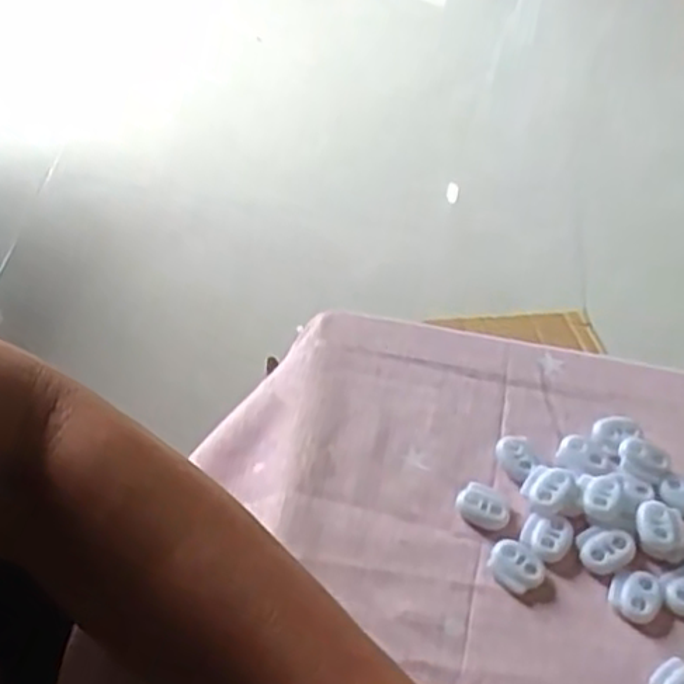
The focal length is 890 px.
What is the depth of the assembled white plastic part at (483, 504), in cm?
37.4
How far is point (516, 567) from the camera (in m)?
0.356
